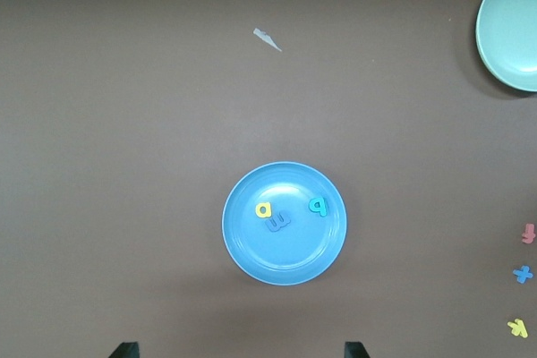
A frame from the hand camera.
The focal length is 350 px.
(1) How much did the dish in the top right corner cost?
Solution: Can't tell from the photo
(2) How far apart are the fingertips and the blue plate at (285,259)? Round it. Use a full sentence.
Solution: The blue plate at (285,259) sits 41 cm from the gripper's fingertips.
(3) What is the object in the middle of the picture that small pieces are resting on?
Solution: A blue plate
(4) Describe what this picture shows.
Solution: A brownish-grey surface seen from above holds a blue plate with small colourful letter-like pieces on it, more such pieces at the right edge, a pale green-blue dish partly in view in the top right corner, and a small whitish pointed item near the top.
